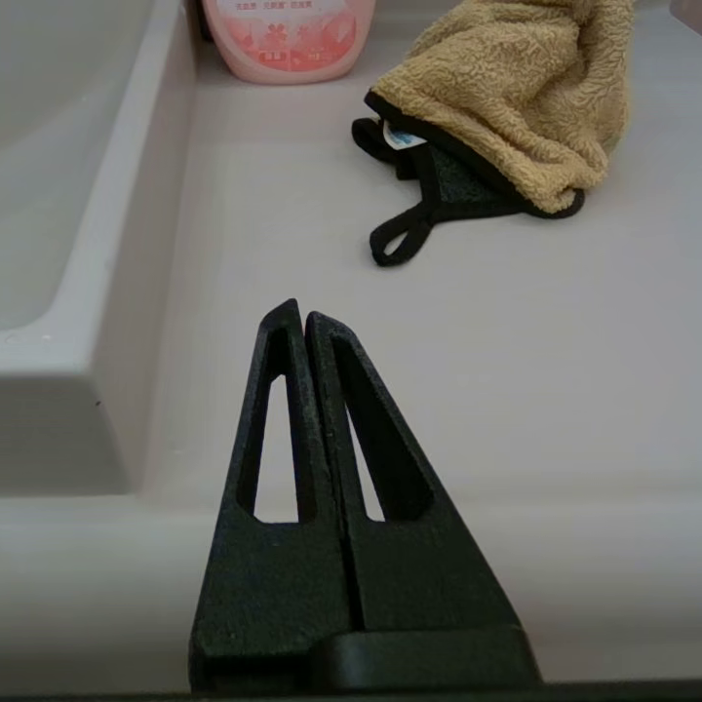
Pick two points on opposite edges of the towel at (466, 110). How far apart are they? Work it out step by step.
Actual size ≈ 12.2 cm
Edges: (373, 110), (628, 110)
Apparent size = 628 − 373 = 255 px
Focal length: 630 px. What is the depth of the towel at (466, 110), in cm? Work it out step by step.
Distance = focal length × actual size / apparent size = 630 × 12.2 / 255 = 30.1 cm
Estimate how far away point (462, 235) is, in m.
0.30
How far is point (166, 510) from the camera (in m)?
0.20
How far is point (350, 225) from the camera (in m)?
0.31
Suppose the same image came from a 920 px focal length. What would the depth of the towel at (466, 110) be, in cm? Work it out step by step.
Distance = focal length × actual size / apparent size = 920 × 12.2 / 255 = 44.0 cm
